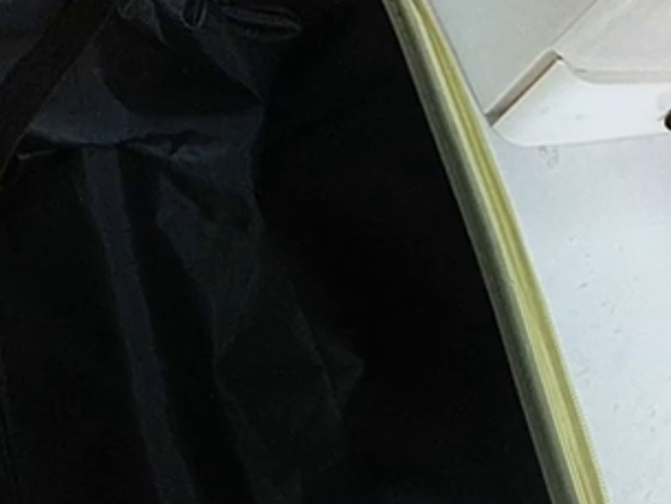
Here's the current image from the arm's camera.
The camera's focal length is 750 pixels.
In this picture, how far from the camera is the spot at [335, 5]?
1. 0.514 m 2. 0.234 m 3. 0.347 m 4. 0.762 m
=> 3. 0.347 m
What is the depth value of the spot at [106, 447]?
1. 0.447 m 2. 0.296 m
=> 2. 0.296 m
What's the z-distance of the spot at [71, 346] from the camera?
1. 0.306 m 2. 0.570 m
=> 1. 0.306 m
